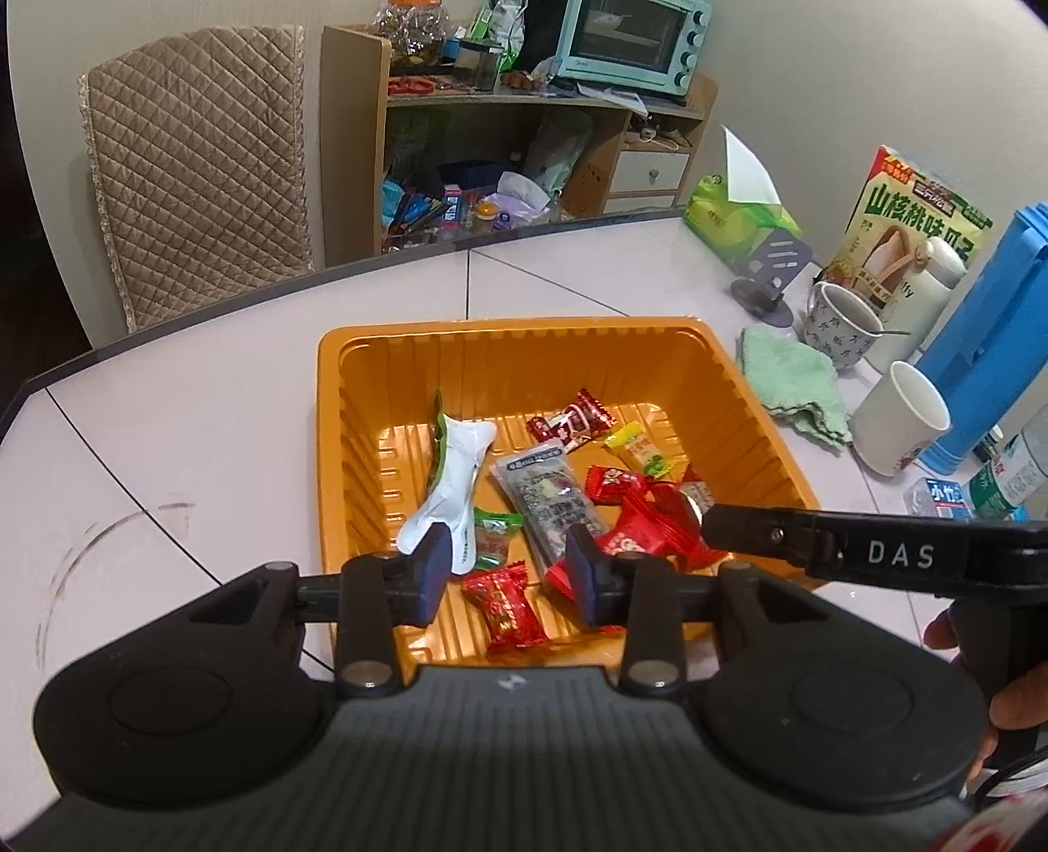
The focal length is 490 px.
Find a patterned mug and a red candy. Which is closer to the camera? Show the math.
Patterned mug: pixel (842, 326), depth: about 42.3 cm
Red candy: pixel (583, 421), depth: about 33.4 cm
Comparison: 33.4 < 42.3
Answer: red candy
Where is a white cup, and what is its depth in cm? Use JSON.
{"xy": [904, 412], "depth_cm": 32.4}
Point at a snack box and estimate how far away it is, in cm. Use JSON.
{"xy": [663, 374], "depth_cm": 36.4}
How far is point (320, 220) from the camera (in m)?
1.177
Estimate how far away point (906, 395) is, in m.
0.360
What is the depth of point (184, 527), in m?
0.248
